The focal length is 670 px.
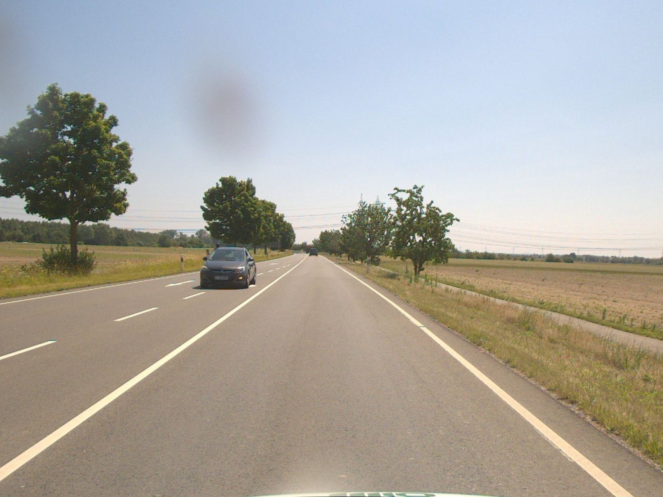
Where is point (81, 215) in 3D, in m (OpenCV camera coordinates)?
(-11.69, -1.45, 31.63)

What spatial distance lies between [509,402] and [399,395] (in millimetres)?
1118

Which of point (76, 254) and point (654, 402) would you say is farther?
point (76, 254)

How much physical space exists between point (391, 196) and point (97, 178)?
56.9 ft

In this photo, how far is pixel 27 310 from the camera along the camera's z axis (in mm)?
16112

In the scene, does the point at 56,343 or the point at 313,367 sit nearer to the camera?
the point at 313,367

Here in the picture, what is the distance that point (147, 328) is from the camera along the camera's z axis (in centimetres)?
1254

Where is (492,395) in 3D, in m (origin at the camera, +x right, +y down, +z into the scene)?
(1.72, 1.50, 7.12)

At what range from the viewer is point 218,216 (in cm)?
7703

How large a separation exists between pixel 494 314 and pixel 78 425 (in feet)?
43.6

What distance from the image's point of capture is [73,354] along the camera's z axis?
31.0 feet

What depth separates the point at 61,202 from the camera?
30.6 m

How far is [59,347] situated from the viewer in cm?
1009

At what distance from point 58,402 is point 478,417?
4.06 meters

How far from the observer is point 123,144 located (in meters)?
33.4

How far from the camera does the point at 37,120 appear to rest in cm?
3127

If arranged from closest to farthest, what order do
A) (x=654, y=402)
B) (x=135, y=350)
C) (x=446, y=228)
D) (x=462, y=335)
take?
(x=654, y=402) → (x=135, y=350) → (x=462, y=335) → (x=446, y=228)

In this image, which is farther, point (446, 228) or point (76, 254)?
point (446, 228)

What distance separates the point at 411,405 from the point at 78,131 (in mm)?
29308

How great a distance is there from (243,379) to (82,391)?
5.75ft

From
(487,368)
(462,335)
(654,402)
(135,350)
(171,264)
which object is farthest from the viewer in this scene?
(171,264)

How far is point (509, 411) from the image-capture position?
21.1 feet

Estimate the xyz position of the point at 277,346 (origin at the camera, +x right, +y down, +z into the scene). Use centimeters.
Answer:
(-86, 147, 1057)
